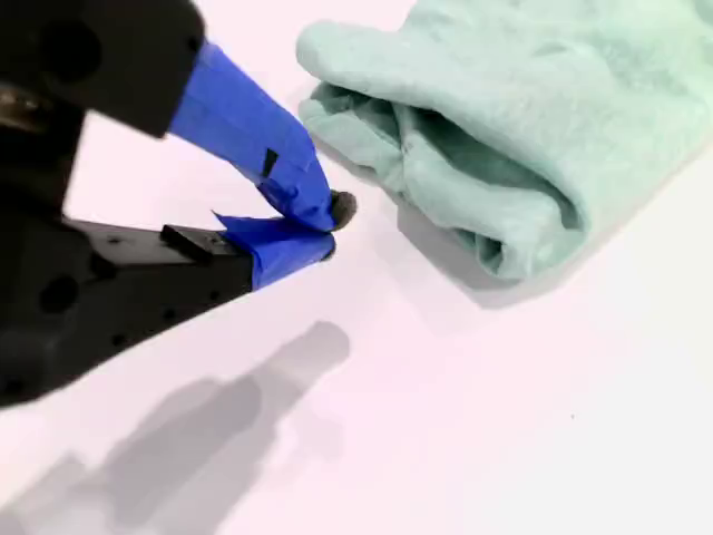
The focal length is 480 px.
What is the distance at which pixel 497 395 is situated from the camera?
5.53 inches

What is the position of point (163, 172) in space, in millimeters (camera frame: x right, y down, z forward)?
(-113, -49, 251)

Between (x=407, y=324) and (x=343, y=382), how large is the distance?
0.030 m

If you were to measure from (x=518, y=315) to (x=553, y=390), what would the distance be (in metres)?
0.029

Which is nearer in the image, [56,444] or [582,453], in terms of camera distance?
[582,453]

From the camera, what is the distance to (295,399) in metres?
0.158

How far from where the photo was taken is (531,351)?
147 mm

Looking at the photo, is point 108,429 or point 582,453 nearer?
point 582,453

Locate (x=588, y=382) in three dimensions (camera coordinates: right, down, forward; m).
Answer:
(0.058, 0.039, 0.136)

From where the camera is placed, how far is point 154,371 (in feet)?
0.602

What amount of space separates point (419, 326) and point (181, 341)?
0.096 m

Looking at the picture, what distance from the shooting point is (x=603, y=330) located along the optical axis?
0.146 m

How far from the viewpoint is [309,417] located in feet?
0.500

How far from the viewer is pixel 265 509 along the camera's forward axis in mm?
136

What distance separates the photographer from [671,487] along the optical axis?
114 millimetres

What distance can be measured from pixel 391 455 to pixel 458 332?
0.046 m

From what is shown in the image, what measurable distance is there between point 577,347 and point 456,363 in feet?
0.119

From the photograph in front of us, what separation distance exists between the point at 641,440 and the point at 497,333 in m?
0.048

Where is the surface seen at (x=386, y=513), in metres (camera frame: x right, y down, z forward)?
(0.001, 0.073, 0.127)

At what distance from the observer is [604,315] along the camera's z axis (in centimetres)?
14.9
